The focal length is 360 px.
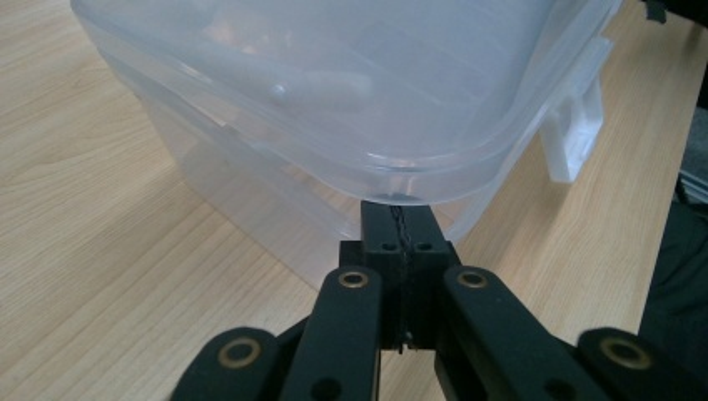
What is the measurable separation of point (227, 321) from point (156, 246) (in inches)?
2.56

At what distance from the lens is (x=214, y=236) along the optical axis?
218 mm

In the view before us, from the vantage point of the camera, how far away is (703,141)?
1215 millimetres

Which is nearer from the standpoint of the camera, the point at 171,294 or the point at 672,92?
the point at 171,294

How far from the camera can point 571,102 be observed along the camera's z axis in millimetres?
182

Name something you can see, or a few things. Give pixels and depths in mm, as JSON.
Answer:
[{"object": "latch", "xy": [575, 137], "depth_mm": 205}]

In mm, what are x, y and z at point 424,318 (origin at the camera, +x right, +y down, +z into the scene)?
(16, 27, 82)

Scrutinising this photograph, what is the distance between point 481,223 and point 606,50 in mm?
119

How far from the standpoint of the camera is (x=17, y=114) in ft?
0.841

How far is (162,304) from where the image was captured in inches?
7.62

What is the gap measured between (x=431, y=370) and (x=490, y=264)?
7.5cm

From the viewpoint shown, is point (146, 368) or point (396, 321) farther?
point (146, 368)

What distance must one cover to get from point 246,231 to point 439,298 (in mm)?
164

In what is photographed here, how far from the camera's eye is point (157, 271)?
0.203 metres

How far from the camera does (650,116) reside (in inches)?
12.57

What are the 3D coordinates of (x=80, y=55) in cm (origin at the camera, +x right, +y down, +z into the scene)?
(-22.4, -11.9, 29.6)

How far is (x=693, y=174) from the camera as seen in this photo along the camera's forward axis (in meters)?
1.125

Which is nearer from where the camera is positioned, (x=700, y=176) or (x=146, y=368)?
(x=146, y=368)
